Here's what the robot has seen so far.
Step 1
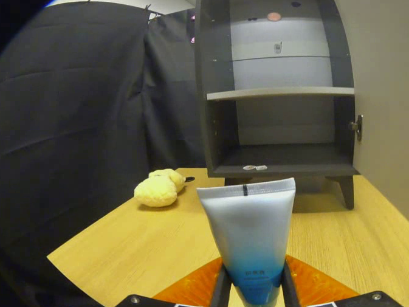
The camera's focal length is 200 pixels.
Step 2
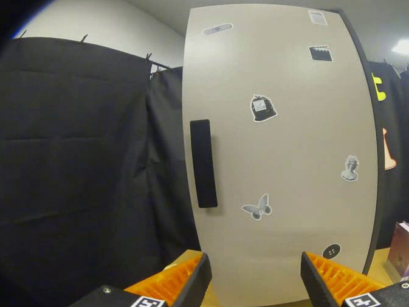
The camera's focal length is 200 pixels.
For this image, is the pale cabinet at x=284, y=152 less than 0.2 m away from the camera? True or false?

false

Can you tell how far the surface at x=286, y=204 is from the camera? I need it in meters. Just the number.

0.280

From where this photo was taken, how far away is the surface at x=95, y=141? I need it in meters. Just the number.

0.914

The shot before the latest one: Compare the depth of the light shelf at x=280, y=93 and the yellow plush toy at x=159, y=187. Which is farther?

yellow plush toy

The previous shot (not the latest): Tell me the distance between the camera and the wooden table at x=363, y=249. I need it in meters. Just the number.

0.226

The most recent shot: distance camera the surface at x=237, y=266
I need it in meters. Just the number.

0.291

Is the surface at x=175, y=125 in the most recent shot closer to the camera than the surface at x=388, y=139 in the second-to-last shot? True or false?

false

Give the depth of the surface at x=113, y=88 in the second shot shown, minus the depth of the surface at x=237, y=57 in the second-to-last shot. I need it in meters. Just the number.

0.419

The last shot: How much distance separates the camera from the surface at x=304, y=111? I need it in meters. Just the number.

0.278

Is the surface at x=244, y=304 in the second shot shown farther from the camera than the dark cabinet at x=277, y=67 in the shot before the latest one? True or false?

false

